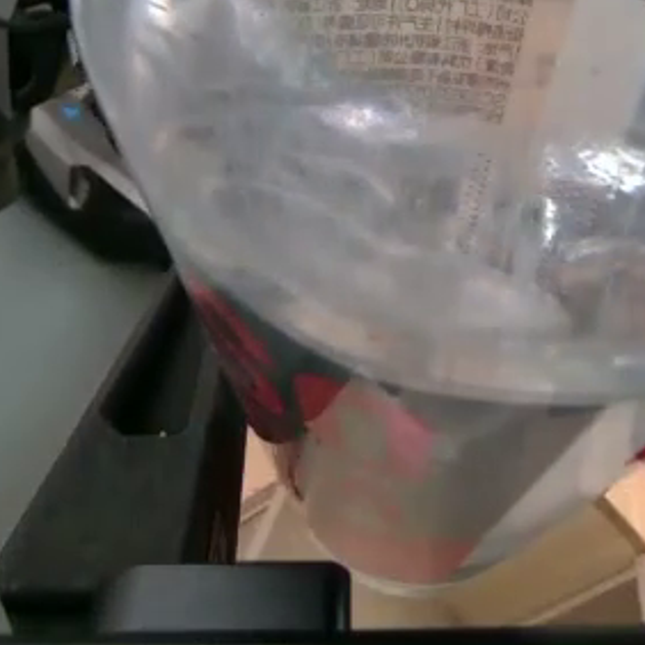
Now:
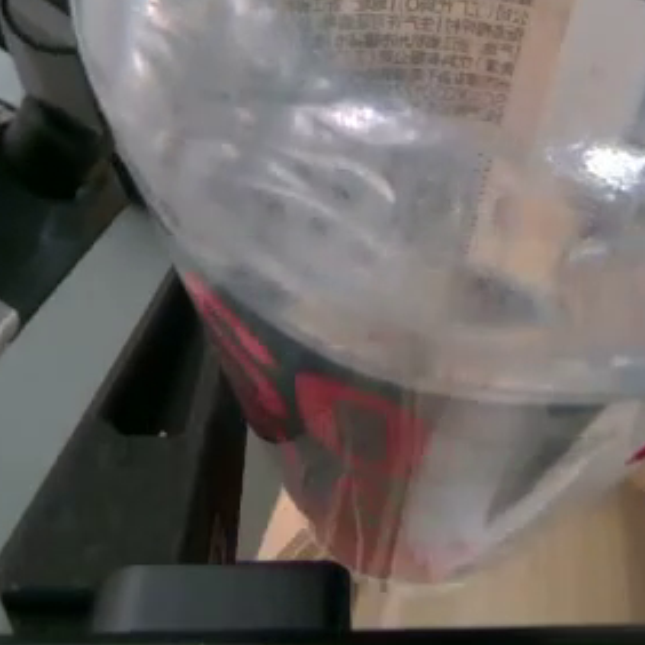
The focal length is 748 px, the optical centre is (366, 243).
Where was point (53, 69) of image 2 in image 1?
out of view
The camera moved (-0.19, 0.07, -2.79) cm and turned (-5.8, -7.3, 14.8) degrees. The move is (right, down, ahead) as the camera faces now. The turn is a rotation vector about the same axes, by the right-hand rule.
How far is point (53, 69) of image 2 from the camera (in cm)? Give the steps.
Match in image 1: out of view, so can't triangulate
Estimated depth ~ 56.3 cm
